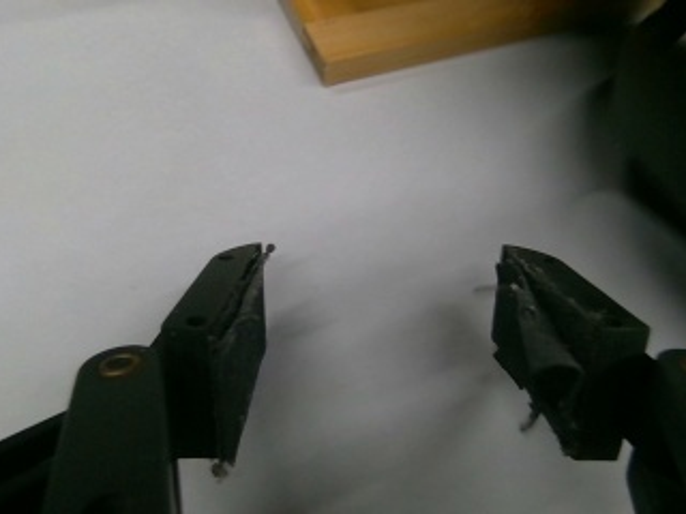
In the comparison between the point at 206,217 and the point at 500,95, the closer to the camera is the point at 206,217.
distance from the point at 339,457 to the point at 206,217 is roughly 7cm
The point at 339,457 lies at roughly 10cm from the camera.
Seen from the camera, the point at 28,118 lies at a depth of 14cm.
